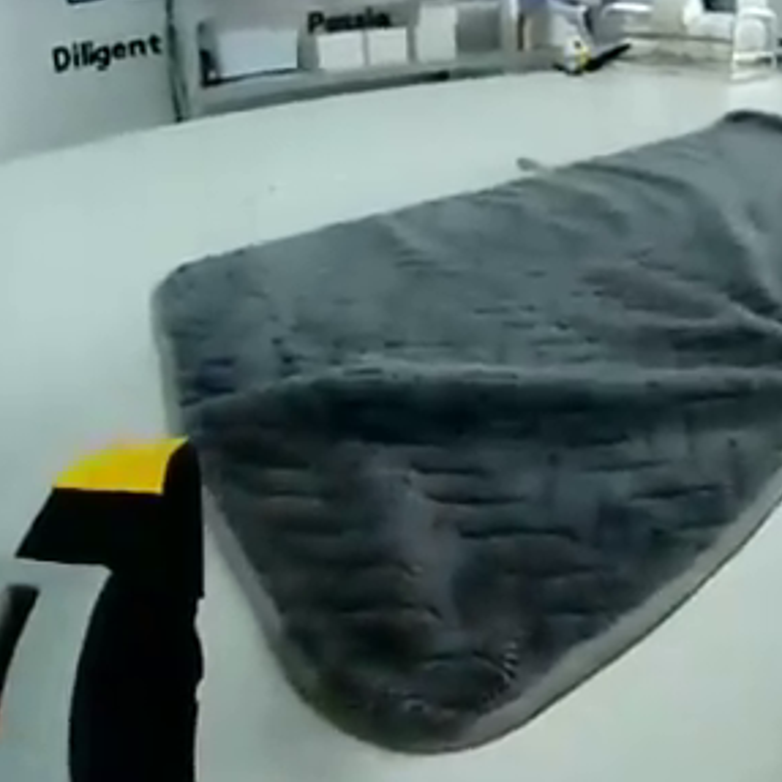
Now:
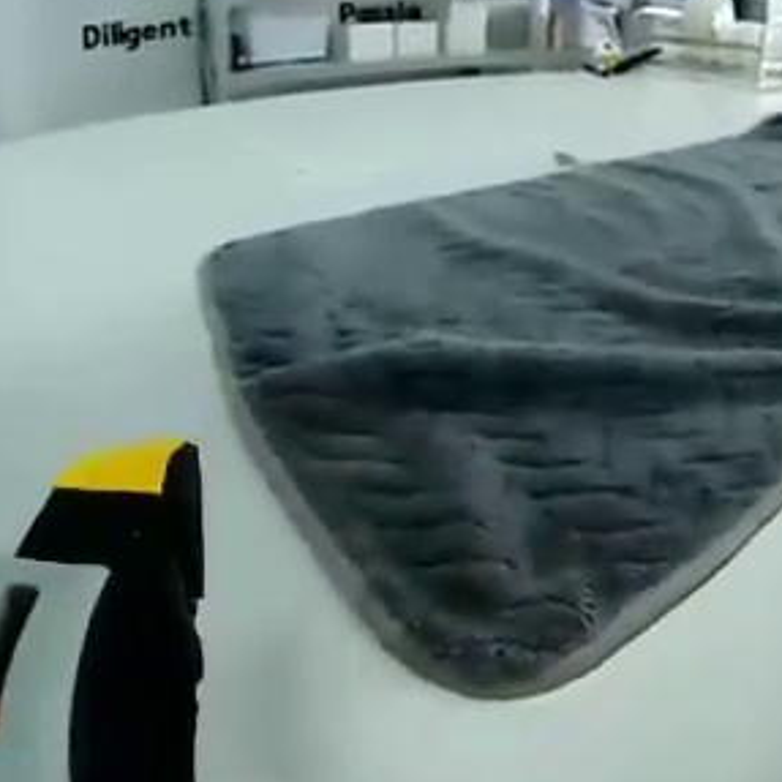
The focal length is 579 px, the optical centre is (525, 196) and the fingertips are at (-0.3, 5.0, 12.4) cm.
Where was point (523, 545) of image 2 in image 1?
[449, 593]
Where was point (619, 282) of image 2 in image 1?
[579, 292]
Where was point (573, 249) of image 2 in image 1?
[532, 259]
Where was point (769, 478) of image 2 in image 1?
[728, 515]
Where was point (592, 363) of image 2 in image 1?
[540, 389]
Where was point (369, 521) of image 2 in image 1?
[296, 562]
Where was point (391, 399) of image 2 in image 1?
[328, 430]
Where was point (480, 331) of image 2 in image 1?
[427, 353]
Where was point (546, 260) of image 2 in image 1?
[503, 272]
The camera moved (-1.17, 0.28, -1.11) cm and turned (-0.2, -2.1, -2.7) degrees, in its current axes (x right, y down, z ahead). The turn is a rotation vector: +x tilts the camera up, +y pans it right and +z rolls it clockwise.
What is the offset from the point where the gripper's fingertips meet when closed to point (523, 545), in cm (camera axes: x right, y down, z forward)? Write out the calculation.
In image 1: (449, 593)
Lens distortion: too large to triangulate
Estimated depth ~ 14.2 cm
Right of the camera ~ -0.1 cm
Down from the camera ~ 9.9 cm
From the fingertips = (right, down, depth) - fingertips = (-0.1, 9.9, 14.2) - (-0.3, 5.0, 12.4) = (0.2, 4.9, 1.8) cm
Would closing now pinch that exact spot? no
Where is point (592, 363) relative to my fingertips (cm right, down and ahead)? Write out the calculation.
In image 1: (540, 389)
Lens distortion: too large to triangulate
Estimated depth ~ 22.3 cm
Right of the camera ~ 2.7 cm
Down from the camera ~ 6.7 cm
From the fingertips = (right, down, depth) - fingertips = (2.7, 6.7, 22.3) - (-0.3, 5.0, 12.4) = (3.0, 1.7, 9.9) cm
Would closing now pinch that exact spot? no
